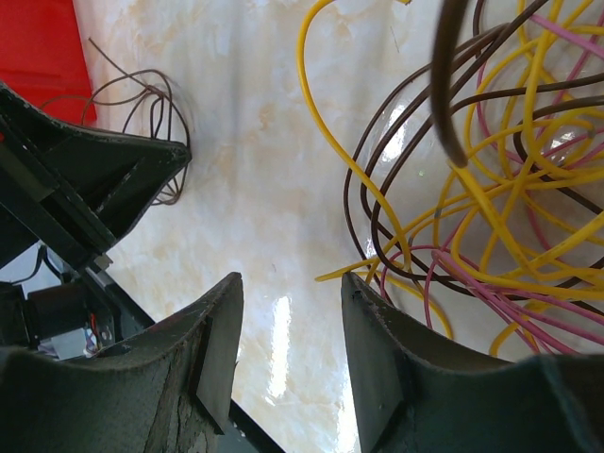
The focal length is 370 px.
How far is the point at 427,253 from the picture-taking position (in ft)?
0.47

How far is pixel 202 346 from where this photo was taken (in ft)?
0.27

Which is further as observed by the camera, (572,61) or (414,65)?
(414,65)

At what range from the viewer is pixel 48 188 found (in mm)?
165

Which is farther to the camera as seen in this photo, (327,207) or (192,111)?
(192,111)

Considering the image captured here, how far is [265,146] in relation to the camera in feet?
0.66

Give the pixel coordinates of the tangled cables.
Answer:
(469, 186)

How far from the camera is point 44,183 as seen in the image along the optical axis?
0.534 ft

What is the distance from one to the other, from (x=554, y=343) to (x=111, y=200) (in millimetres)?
213

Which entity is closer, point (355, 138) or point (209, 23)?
point (355, 138)

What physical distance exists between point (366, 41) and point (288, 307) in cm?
14.0

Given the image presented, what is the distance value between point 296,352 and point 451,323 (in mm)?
99

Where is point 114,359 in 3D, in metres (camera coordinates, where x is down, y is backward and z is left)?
(0.023, -0.066, 0.034)

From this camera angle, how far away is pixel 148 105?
0.29m

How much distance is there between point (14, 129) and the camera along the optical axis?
152mm

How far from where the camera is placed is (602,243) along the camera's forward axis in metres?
0.10

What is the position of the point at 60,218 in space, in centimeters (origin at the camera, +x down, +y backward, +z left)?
(-0.5, -17.9, 11.8)

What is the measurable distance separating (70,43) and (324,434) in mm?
404
